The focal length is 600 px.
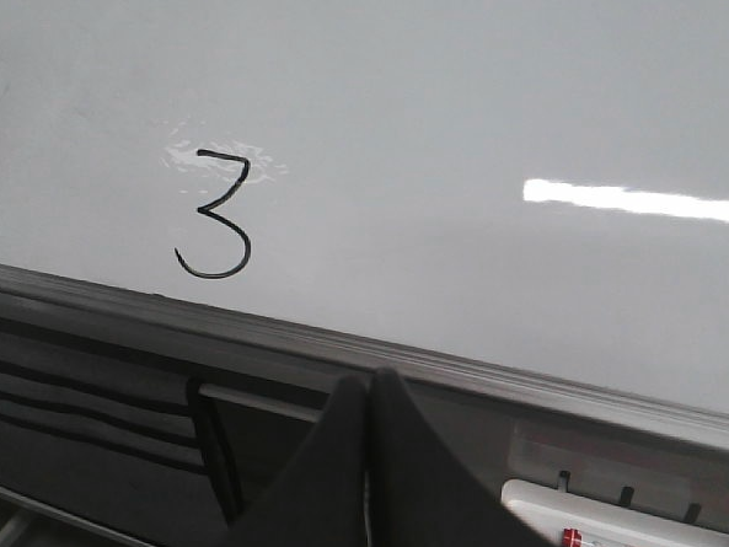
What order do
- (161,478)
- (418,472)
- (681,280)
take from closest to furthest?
(418,472)
(681,280)
(161,478)

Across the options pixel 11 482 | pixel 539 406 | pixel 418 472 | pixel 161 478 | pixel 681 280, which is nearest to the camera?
pixel 418 472

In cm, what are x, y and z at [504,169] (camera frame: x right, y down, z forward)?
(7.5, -5.6, 31.9)

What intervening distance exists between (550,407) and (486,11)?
210 mm

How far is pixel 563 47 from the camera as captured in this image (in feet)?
0.994

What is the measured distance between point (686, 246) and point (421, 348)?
145 mm

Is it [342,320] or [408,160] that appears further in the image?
[342,320]

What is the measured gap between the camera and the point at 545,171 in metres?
0.312

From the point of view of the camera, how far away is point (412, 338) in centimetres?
34.5

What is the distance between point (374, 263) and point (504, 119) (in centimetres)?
10.7

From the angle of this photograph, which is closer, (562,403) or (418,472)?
(418,472)

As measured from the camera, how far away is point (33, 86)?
421 millimetres

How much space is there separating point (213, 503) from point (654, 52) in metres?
0.521

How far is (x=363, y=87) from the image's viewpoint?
340 millimetres

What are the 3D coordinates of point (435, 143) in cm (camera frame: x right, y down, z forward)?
(3.9, -7.2, 33.0)

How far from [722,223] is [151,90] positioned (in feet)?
1.109

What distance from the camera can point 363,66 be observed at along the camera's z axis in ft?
1.112

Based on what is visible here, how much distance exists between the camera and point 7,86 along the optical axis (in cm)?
42.8

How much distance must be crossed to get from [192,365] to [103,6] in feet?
0.877

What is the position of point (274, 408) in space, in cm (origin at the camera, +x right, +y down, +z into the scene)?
(-7.0, 10.5, 47.3)

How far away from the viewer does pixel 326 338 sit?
362 millimetres

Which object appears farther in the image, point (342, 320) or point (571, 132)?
point (342, 320)

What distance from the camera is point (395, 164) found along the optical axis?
338 millimetres
